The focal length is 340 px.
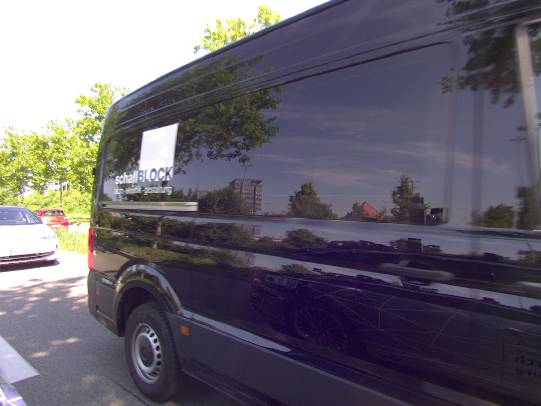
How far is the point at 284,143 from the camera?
1.83 metres

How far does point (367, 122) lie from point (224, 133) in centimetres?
94

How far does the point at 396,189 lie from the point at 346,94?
18.8 inches

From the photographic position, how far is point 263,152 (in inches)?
73.4

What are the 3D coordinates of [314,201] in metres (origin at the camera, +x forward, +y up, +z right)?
(1.65, 0.01, 0.21)

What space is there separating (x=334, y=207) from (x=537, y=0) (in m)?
1.00

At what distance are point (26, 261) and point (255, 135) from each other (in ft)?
29.1

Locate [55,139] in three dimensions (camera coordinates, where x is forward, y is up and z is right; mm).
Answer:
(34798, 6556, -22844)

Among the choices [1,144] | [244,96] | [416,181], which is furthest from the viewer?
[1,144]

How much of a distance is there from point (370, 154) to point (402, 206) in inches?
10.0

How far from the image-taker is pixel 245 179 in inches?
76.6

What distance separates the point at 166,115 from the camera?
252cm

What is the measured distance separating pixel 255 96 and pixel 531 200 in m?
2.18

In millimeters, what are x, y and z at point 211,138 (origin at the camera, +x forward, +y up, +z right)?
(2181, 411, -383)

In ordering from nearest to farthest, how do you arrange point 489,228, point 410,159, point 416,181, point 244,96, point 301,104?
point 489,228, point 416,181, point 410,159, point 301,104, point 244,96

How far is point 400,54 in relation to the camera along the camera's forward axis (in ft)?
4.99

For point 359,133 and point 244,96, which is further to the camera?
point 244,96

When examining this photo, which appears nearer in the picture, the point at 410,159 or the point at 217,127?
the point at 410,159

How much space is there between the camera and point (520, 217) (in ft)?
8.68

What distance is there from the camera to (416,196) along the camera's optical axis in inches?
54.6

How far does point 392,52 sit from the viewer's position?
154cm

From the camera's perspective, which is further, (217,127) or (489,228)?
(217,127)

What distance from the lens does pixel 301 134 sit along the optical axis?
1704 mm
